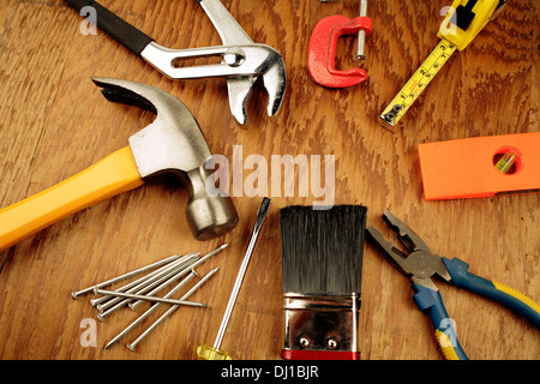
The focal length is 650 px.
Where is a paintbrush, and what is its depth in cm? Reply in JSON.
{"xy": [322, 281], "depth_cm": 46.7}
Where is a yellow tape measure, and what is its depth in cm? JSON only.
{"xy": [417, 83], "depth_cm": 52.7}
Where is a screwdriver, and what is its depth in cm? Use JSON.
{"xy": [225, 322], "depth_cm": 47.0}
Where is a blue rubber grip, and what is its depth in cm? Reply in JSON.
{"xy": [438, 319], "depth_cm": 46.6}
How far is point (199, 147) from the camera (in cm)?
47.8
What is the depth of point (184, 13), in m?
0.553
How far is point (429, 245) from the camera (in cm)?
49.7
